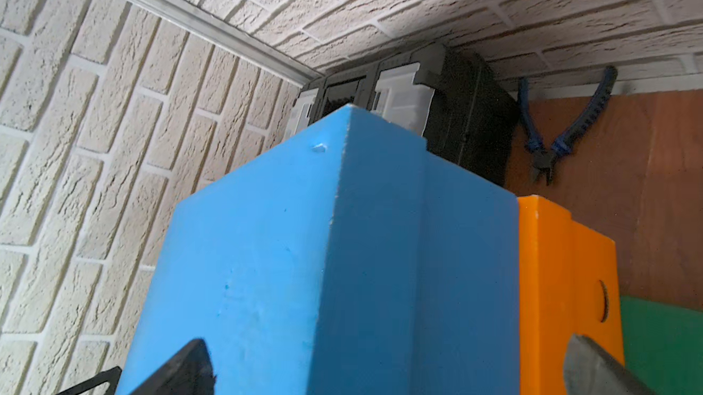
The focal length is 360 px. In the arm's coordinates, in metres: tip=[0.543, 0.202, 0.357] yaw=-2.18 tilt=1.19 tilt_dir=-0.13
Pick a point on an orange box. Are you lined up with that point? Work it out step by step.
Orange box: pixel (566, 257)
Where the gripper would land if it went straight down: (660, 369)
Gap right in the image ≈ -0.007 m
Gap up in the image ≈ 0.051 m
Image right, in the arm's axes = (cos(yaw), sin(yaw)) = (cos(-2.18), sin(-2.18)) = (-0.572, -0.820)
Image up, in the arm's axes = (-sin(yaw), cos(yaw)) = (0.820, -0.572)
Move = gap right · image right + gap up · image up = -0.007 · (-0.572, -0.820) + 0.051 · (0.820, -0.572) = (0.046, -0.023) m
Goal = tip + move = (0.543, 0.202) + (0.046, -0.023) = (0.589, 0.179) m
Distance to move = √(0.046² + (-0.023)²) = 0.051 m
Lined up (within 0.02 m)? 0.051 ≥ 0.02, so no
